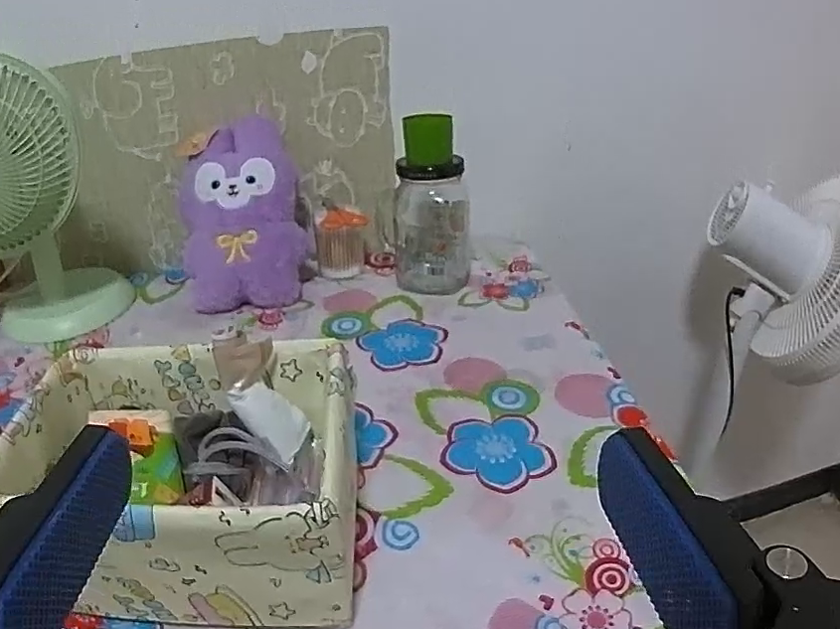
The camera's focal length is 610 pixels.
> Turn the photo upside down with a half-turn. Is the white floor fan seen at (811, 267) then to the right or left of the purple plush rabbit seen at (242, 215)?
left
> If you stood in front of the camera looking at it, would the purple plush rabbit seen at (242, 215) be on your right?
yes
